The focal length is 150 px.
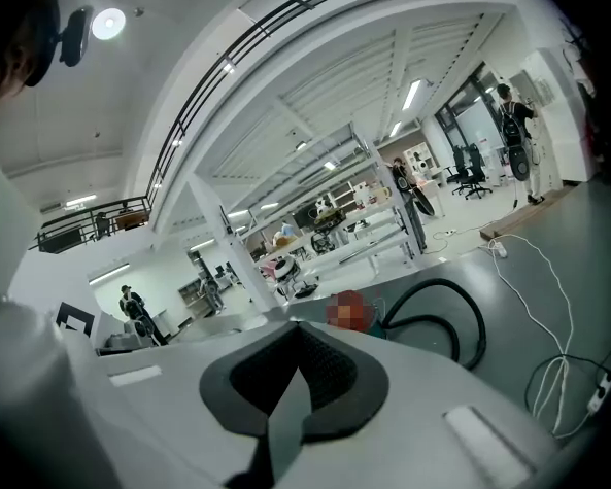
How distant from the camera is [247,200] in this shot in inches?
80.66

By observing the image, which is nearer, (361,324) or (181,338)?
(361,324)

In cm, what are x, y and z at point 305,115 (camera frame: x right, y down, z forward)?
(2.0, -230.0, 232.1)

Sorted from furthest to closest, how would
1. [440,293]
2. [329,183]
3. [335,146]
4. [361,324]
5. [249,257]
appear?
[249,257] > [335,146] > [329,183] > [440,293] > [361,324]

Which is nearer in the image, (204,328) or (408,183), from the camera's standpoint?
(408,183)

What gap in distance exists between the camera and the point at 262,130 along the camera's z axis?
2.205m

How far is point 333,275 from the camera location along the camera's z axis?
2.704 meters

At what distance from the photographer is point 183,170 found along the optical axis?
6.166ft

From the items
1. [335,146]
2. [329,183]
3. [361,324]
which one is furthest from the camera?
[335,146]

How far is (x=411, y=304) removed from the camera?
41.86 inches

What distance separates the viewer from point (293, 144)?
3.157m

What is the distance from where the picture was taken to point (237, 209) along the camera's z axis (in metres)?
2.149

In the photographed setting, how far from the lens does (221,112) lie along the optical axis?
54.33 inches

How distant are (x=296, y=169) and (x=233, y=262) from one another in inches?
60.45

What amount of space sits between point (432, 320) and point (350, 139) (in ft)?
6.614

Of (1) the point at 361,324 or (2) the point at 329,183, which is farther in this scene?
(2) the point at 329,183

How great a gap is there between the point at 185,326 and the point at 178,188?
12.368 ft

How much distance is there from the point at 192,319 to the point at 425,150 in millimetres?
9252

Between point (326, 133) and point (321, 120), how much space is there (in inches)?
82.03

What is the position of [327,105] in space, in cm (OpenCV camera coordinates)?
(41.2, -250.3, 225.3)

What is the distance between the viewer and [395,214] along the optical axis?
1792 millimetres

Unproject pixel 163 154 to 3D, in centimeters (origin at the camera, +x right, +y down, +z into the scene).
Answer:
(-294.3, -188.3, 226.4)

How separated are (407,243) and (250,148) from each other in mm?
3035
